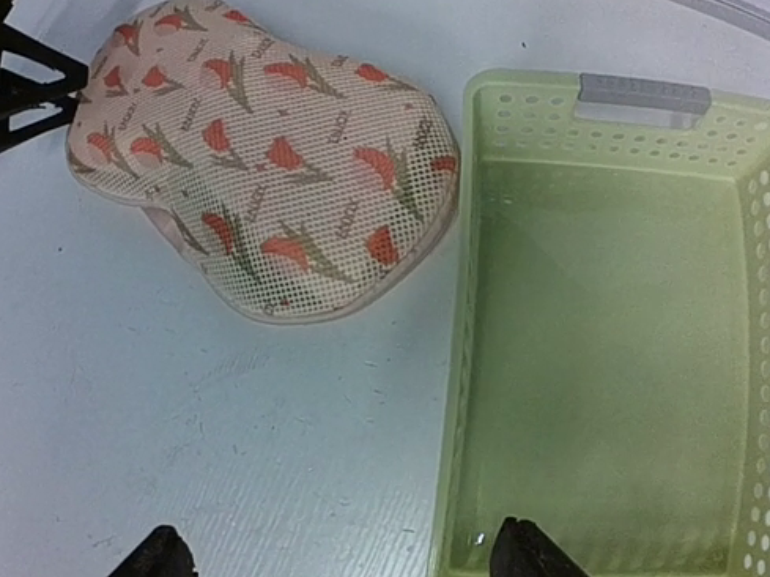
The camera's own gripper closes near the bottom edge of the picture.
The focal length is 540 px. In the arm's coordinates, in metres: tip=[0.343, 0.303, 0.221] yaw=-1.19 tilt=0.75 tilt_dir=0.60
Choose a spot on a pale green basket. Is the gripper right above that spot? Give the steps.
Pale green basket: pixel (638, 398)
Where the gripper would land: (420, 469)
Error right in the picture ~ 0.136 m
Error up in the picture ~ 0.034 m
Picture right, in the arm's axes = (cos(yaw), sin(yaw)) = (cos(-1.19), sin(-1.19)) = (0.372, -0.928)
Picture up, in the arm's axes = (-sin(yaw), cos(yaw)) = (0.928, 0.372)
Move = error right * picture right + error up * picture up = 0.136 * (0.372, -0.928) + 0.034 * (0.928, 0.372) = (0.082, -0.114) m
Goal = tip + move = (0.343, 0.303) + (0.082, -0.114) = (0.425, 0.189) m
Length of the move = sqrt(0.082**2 + (-0.114)**2) = 0.140 m
Lined up (within 0.02 m)? 0.140 >= 0.02, so no
